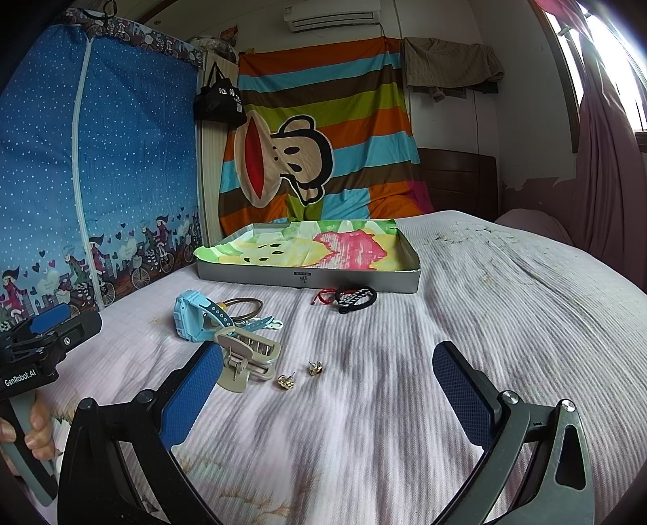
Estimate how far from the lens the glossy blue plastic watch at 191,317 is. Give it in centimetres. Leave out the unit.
23.8
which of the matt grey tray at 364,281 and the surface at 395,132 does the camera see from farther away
surface at 395,132
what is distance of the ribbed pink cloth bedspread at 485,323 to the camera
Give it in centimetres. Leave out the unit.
21.7
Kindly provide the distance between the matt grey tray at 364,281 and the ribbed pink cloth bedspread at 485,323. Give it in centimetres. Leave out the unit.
16.7
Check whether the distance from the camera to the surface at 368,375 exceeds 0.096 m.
yes
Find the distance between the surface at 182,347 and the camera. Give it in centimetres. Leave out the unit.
22.5
